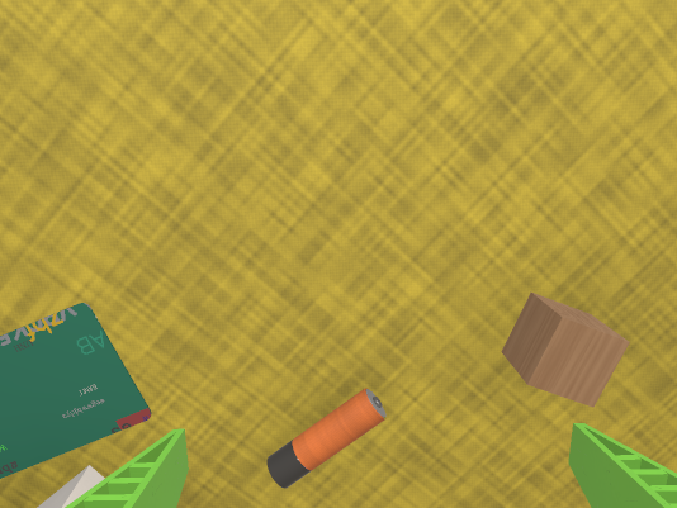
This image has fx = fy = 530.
The distance from the camera to the battery at x=326, y=438 is 8 inches.
The straight-line distance between the card at x=32, y=397 and the block at x=563, y=350 is 8 inches.
The Euclidean distance from the surface at x=102, y=227 to the battery at x=326, y=438 measures 5 inches.
Comparing the block at x=563, y=350 and the surface at x=12, y=455, the more distant object is the surface at x=12, y=455.
For the card at x=32, y=397 versus the surface at x=23, y=36, the deeper object is the card at x=32, y=397.
Going straight from the surface at x=23, y=36 to the surface at x=562, y=463 covers 10 inches.
As the crow flies, the surface at x=12, y=455 to the surface at x=311, y=113 is 7 inches.
